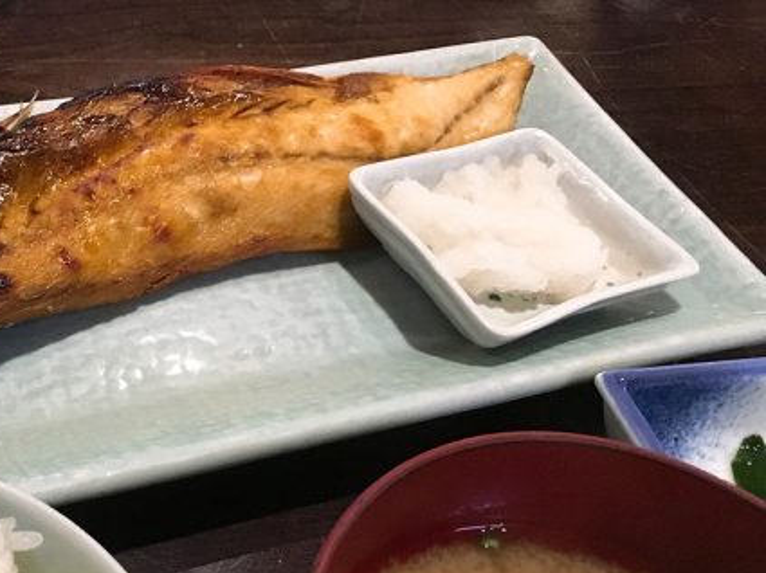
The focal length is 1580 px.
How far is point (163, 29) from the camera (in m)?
0.543
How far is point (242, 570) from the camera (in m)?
0.374
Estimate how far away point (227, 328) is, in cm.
42.4
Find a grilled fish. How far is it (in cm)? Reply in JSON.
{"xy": [105, 208], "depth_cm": 40.5}
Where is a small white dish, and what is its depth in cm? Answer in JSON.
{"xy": [581, 204], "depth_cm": 44.5}
